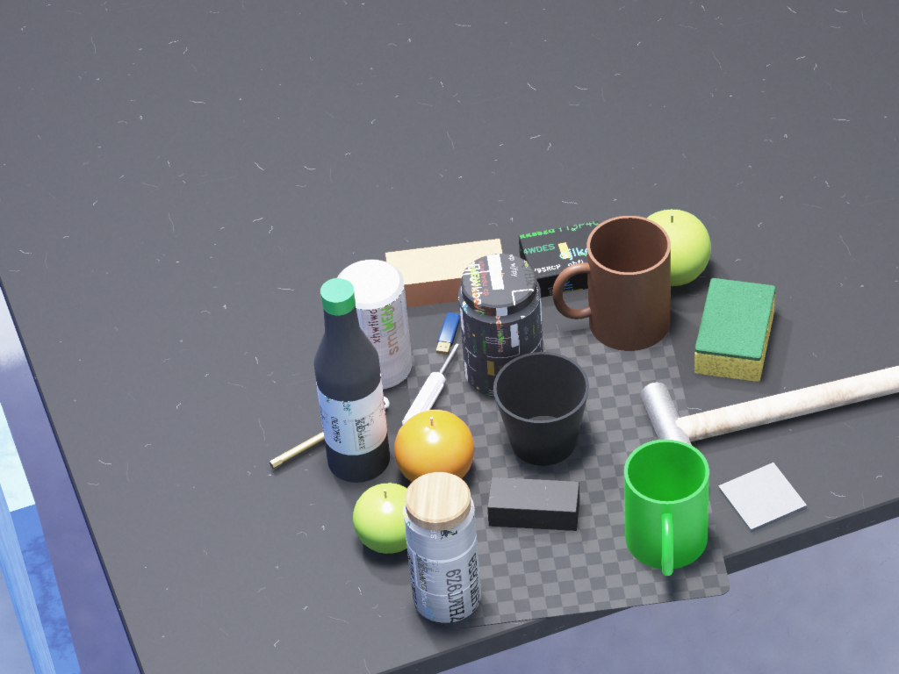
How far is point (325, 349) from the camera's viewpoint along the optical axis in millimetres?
2380

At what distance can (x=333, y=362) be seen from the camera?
237.9 cm

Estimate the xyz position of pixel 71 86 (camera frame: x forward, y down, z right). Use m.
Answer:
(2.904, -0.277, -0.418)

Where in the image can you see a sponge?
(735, 329)

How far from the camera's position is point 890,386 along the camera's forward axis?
98.63 inches

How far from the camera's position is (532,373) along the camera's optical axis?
249.4 cm

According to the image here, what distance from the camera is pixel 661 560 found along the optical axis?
2385mm

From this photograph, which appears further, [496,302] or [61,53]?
[61,53]

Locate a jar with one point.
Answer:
(442, 547)

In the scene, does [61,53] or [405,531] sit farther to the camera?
[61,53]

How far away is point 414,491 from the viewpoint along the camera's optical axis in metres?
2.28

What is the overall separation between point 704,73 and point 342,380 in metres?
0.69

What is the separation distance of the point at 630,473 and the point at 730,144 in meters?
0.54

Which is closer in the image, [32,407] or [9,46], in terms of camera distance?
[9,46]

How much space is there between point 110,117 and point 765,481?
2.847 ft

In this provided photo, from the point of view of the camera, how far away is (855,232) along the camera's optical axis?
8.786 feet

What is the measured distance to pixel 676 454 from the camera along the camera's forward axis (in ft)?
7.83

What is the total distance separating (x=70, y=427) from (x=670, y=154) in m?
0.70

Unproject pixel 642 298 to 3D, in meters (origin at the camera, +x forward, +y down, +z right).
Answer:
(2.530, -0.037, 0.186)
